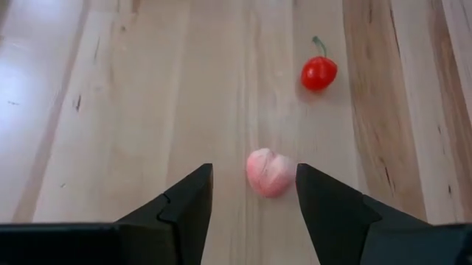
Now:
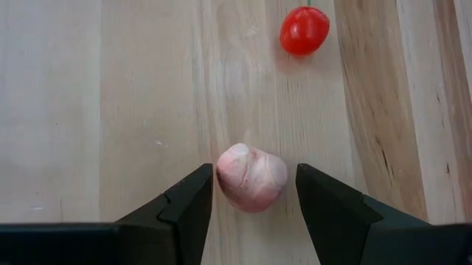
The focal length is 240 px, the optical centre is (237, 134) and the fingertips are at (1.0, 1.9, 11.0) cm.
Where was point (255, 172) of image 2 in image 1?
[273, 164]
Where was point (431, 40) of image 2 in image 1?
[432, 83]
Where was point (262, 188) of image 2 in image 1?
[277, 175]
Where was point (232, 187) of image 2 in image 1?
[255, 174]
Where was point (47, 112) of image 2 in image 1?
[141, 121]
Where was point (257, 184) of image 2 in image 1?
[274, 172]
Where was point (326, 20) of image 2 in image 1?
[334, 65]
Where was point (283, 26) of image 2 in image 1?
[303, 69]
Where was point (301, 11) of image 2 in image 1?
[316, 59]
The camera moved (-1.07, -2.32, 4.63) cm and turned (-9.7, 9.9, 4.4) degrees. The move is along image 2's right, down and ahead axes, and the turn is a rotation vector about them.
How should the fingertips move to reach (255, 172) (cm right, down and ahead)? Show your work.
In image 1: (273, 164)
Lens distortion: small
Corrected for the turn = (273, 164) rotated by (9.7, -9.9, -4.4) degrees = (232, 122)
Disparity in y = 122 − 172 = -50 px
Pixels from centre = 122 − 134 = -12 px
Depth = (focal length × move down − pixels from centre × move ahead) / disparity = (240 × (-2.32) − (-12) × 4.63) / (-50) = (-556.8 − (-55.56)) / (-50) = -501.24 / (-50) = 10.0 cm
Right of the camera = (x − centre x) × depth / focal length = (255 − 237) × 10.0 / 240 = 0.8 cm
Down from the camera = (y − centre y) × depth / focal length = (172 − 134) × 10.0 / 240 = 1.6 cm
From the fingertips = (right, down, depth) − fingertips = (0.8, 1.6, 10.0) − (1.0, 1.9, 11.0) = (-0.2, -0.3, -1.0) cm
Between the fingers? yes
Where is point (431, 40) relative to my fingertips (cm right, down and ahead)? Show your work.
In image 1: (432, 83)
Lens distortion: small
Corrected for the turn = (432, 83) rotated by (9.7, -9.9, -4.4) degrees = (374, 34)
Disparity in x = 374 − 431 = -57 px
Pixels from centre = 374 − 237 = 137 px
Depth = (focal length × move right − pixels from centre × move ahead) / disparity = (240 × (-1.07) − 137 × 4.63) / (-57) = (-256.8 − 634.31) / (-57) = -891.11 / (-57) = 15.6 cm
Right of the camera ≈ 12.8 cm
Down from the camera ≈ -6.2 cm
From the fingertips = (right, down, depth) − fingertips = (12.8, -6.2, 15.6) − (1.0, 1.9, 11.0) = (11.8, -8.1, 4.6) cm
Between the fingers? no
